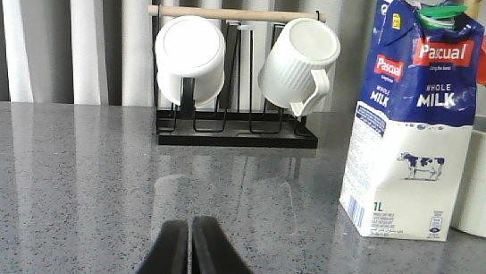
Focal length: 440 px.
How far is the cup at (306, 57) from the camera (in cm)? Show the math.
True size ≈ 11.8 cm
Edge pixels: (280, 106), (324, 24)
Size in pixels = sqrt((324 - 280)^2 + (106 - 24)^2) = 93 px
Depth = focal length * true size / size in pixels = 440 * 11.8 / 93 = 55.8 cm
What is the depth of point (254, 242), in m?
0.37
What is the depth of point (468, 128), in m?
0.35
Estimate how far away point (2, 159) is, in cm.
51.5
